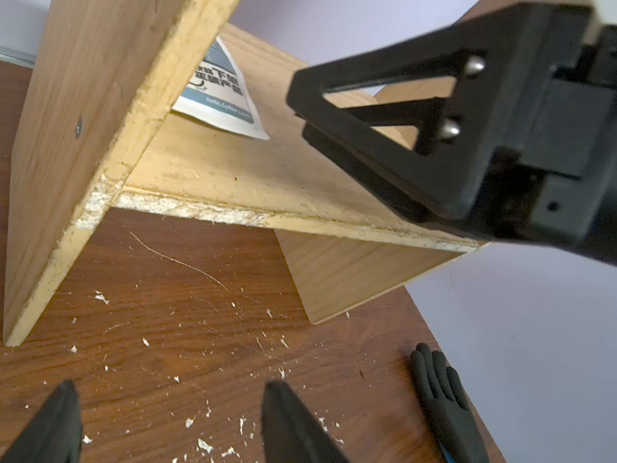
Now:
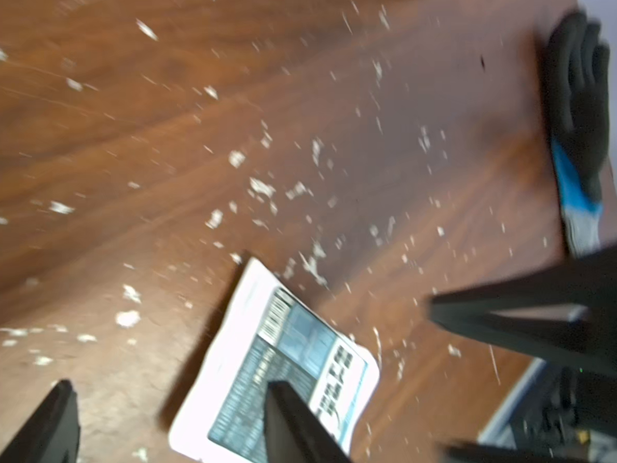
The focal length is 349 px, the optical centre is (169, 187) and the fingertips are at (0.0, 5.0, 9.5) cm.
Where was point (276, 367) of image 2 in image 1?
out of view
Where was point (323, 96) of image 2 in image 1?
[245, 387]
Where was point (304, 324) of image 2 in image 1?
out of view
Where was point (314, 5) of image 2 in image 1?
[238, 332]
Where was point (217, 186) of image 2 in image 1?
[176, 440]
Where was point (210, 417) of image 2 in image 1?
out of view
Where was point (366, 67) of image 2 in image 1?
[274, 371]
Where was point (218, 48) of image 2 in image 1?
[182, 353]
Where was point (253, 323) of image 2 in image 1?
out of view
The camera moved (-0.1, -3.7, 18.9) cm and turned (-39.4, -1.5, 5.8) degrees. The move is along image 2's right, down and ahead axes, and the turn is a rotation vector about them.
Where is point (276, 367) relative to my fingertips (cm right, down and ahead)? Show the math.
In image 1: out of view, so can't triangulate
Depth ≈ 18.9 cm
Right of the camera ≈ 5.8 cm
Down from the camera ≈ 9.0 cm
From the fingertips = (right, down, depth) − fingertips = (5.8, 9.0, 18.9) − (0.0, 5.0, 9.5) = (5.8, 4.0, 9.4) cm
Between the fingers? no
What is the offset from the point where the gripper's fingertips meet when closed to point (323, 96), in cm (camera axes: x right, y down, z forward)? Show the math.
In image 1: (245, 387)
Lens distortion: small
Corrected for the turn = (245, 387) rotated by (39.4, 1.5, -5.8) degrees = (252, 121)
Shift in x = 252 − 323 = -71 px
Pixels from centre = 252 − 169 = 83 px
Depth = (focal length × move right − pixels from centre × move ahead) / shift = (349 × (-0.1) − 83 × 18.9) / (-71) = (-34.9 − 1568.7) / (-71) = -1603.6 / (-71) = 22.6 cm
Right of the camera ≈ 10.0 cm
Down from the camera ≈ -5.5 cm
From the fingertips = (right, down, depth) − fingertips = (10.0, -5.5, 22.6) − (0.0, 5.0, 9.5) = (10.0, -10.5, 13.1) cm
Between the fingers? no
